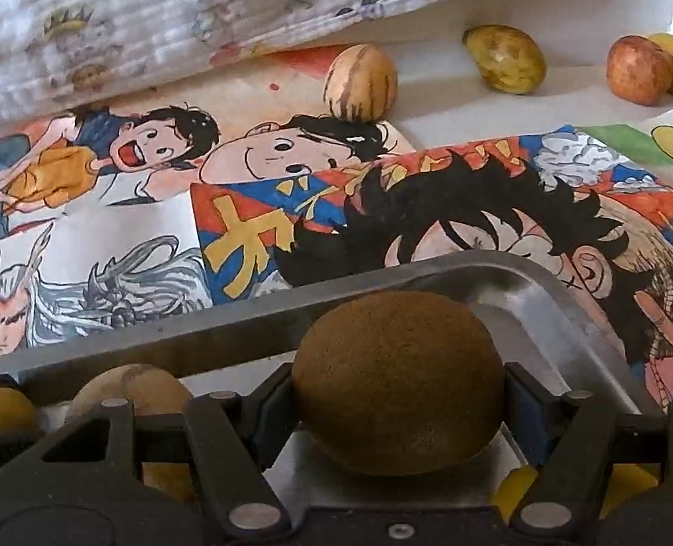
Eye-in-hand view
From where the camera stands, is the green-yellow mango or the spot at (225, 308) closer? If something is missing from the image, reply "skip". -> The spot at (225, 308).
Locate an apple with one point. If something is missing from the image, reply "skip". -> (640, 69)
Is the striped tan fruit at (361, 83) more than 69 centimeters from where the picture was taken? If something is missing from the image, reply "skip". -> No.
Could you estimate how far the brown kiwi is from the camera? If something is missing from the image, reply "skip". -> 11.6 centimeters.
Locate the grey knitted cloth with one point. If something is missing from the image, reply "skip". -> skip
